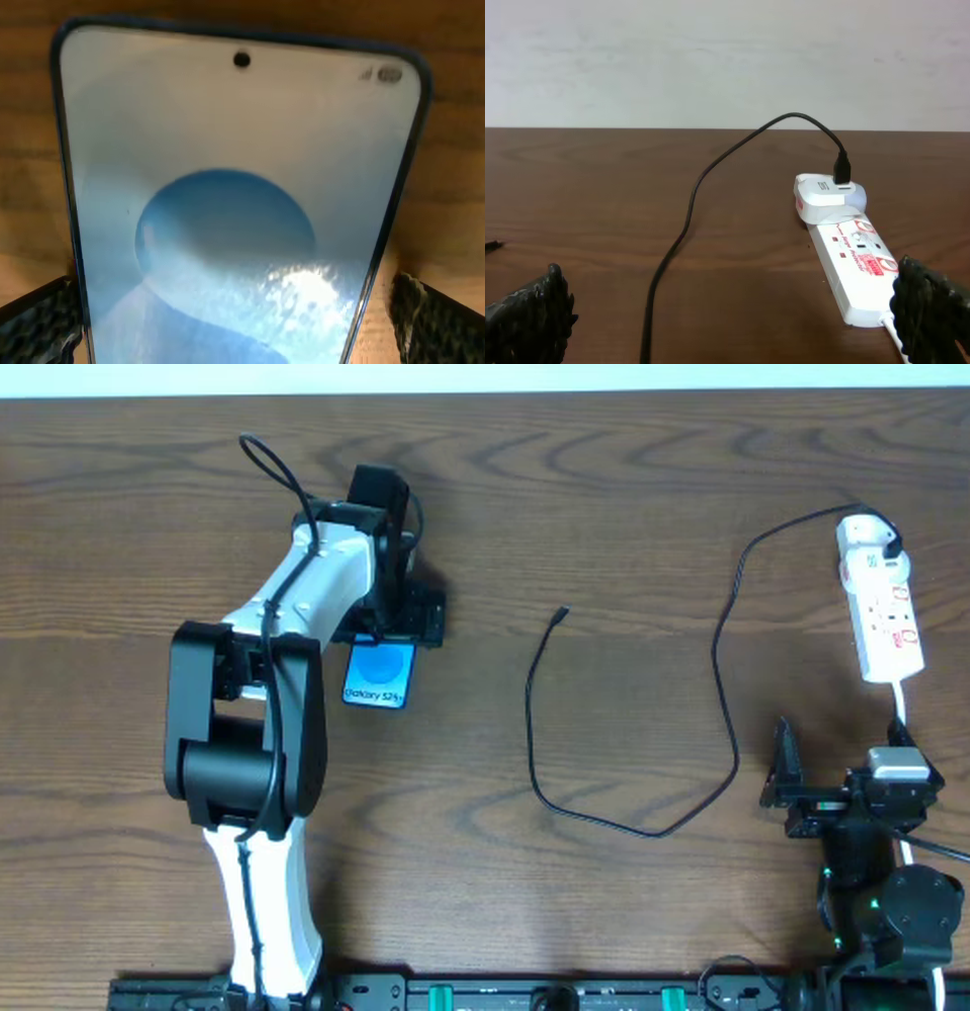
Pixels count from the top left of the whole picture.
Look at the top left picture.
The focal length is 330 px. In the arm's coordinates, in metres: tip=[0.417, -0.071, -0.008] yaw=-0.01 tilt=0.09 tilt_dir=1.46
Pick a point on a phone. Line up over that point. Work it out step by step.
Phone: pixel (239, 202)
Spot straight below the gripper: (238, 298)
Offset right in the picture ≈ 0.001 m
Offset up in the picture ≈ 0.035 m
Picture right, in the arm's axes = (cos(yaw), sin(yaw)) = (cos(-0.01), sin(-0.01)) = (1.000, -0.010)
Picture up, in the arm's axes = (-sin(yaw), cos(yaw)) = (0.010, 1.000)
Move = offset right × picture right + offset up × picture up = 0.001 × (1.000, -0.010) + 0.035 × (0.010, 1.000) = (0.001, 0.035) m
New position = tip + move = (0.417, -0.071) + (0.001, 0.035) = (0.418, -0.036) m
Distance to move = √(0.001² + 0.035²) = 0.035 m
Lined up to begin with (within 0.02 m)? 0.035 ≥ 0.02, so no
